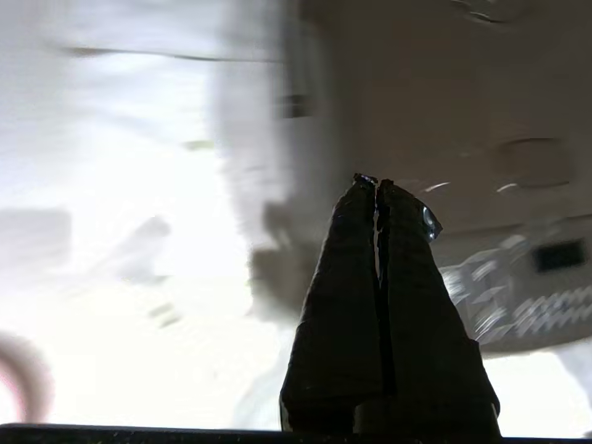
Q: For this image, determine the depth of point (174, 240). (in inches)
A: roughly 16.2 in
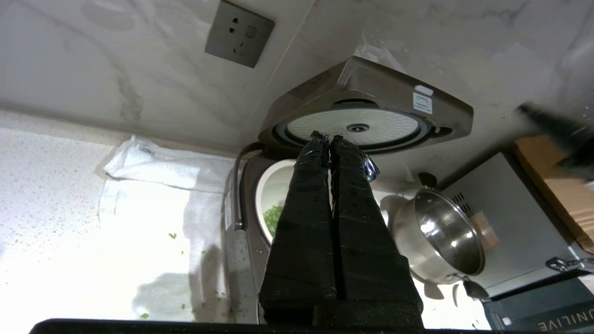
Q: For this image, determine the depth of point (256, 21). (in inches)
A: roughly 19.4 in
